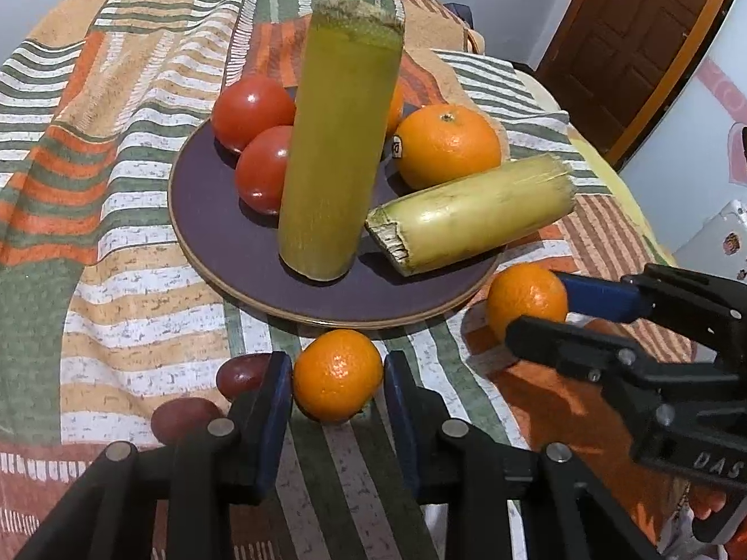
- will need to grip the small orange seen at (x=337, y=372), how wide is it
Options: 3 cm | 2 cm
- 3 cm
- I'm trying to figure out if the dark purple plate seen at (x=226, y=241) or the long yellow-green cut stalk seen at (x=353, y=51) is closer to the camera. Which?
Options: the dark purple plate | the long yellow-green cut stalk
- the long yellow-green cut stalk
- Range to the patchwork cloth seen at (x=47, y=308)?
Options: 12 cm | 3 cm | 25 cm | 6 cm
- 12 cm
